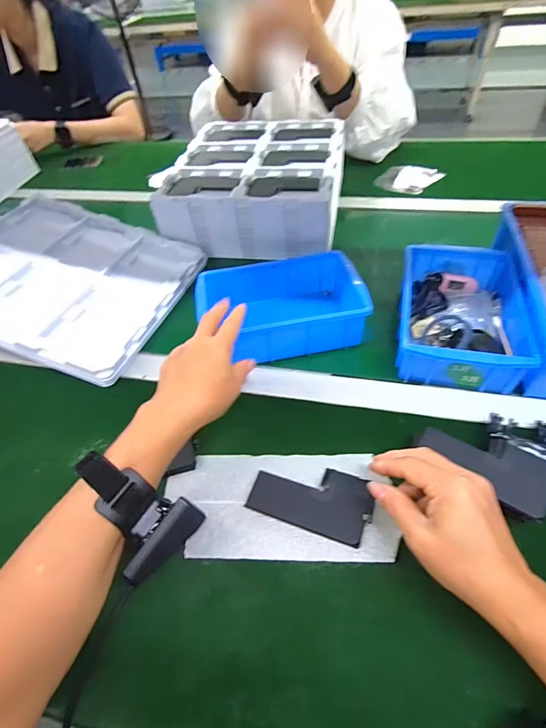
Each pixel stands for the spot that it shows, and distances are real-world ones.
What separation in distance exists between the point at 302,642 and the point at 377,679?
0.190ft

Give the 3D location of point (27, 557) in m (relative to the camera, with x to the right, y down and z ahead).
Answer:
(-0.161, 0.127, 0.248)

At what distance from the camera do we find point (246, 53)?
759 mm

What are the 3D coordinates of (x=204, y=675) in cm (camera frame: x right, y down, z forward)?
(-5.0, 22.8, 27.6)

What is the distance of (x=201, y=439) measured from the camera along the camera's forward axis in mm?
406

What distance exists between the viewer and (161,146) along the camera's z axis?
1027 mm

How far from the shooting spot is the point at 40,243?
0.579m

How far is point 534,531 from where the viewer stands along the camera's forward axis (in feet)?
1.164

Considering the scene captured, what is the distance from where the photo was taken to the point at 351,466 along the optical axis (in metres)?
0.377

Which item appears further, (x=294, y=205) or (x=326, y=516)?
(x=294, y=205)

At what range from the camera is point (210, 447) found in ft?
1.311

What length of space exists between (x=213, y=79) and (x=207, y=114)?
90mm

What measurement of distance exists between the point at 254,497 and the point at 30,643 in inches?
7.47

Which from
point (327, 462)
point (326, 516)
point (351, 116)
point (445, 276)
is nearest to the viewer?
point (326, 516)

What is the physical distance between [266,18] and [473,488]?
0.873 meters

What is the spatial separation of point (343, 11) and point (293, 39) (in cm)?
17.9

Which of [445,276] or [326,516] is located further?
[445,276]

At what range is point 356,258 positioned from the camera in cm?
59.2

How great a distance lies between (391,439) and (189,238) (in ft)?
1.474

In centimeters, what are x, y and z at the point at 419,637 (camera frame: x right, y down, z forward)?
(11.1, 20.7, 28.6)

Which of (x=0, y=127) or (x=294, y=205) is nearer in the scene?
(x=294, y=205)

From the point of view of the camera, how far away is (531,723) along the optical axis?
9.28 inches

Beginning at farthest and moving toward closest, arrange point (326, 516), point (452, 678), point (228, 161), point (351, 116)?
1. point (351, 116)
2. point (228, 161)
3. point (326, 516)
4. point (452, 678)
